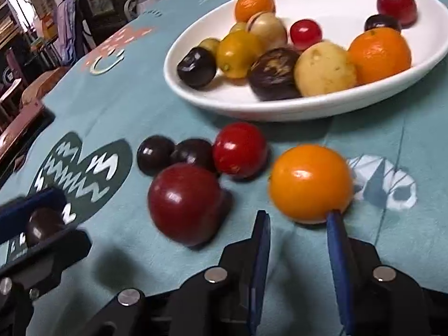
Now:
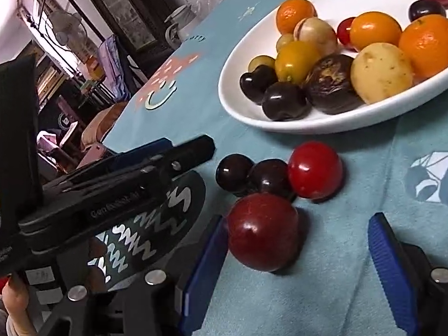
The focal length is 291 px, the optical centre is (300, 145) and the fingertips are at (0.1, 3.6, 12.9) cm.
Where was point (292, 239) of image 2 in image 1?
[212, 216]
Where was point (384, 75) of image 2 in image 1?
[327, 74]
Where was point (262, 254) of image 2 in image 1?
[181, 227]
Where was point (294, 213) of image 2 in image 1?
[218, 190]
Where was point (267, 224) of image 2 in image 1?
[190, 197]
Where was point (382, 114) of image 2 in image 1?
[318, 110]
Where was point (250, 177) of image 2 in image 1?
[176, 154]
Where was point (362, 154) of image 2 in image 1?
[291, 146]
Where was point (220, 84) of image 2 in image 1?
[167, 59]
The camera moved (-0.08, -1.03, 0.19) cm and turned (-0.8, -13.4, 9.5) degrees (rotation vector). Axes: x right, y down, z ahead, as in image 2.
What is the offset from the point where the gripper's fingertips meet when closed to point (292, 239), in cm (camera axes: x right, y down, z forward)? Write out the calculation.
Same point in image 1: (212, 216)
Lens distortion: small
Corrected for the turn = (212, 216) rotated by (0.8, 13.4, -9.5) degrees = (294, 217)
Disparity in y = 217 − 239 = -22 px
Pixels from centre = 217 − 145 = 72 px
Depth = (focal length × move down − pixels from centre × move ahead) ÷ disparity = (291 × (-1.03) − 72 × 0.19) ÷ (-22) = (-299.73 − 13.68) ÷ (-22) = -313.41 ÷ (-22) = 14.2 cm
Right of the camera ≈ -0.4 cm
Down from the camera ≈ 4.8 cm
From the fingertips = (right, down, depth) − fingertips = (-0.4, 4.8, 14.2) − (0.1, 3.6, 12.9) = (-0.5, 1.2, 1.3) cm
Is that point where the fingertips would close? maybe
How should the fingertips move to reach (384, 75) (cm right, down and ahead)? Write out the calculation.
Same point in image 1: (327, 74)
Lens distortion: too large to triangulate
Estimated depth ≈ 15.0 cm
Right of the camera ≈ 4.6 cm
Down from the camera ≈ -3.8 cm
From the fingertips = (right, down, depth) − fingertips = (4.6, -3.8, 15.0) − (0.1, 3.6, 12.9) = (4.5, -7.4, 2.1) cm
Is that point where the fingertips would close? no
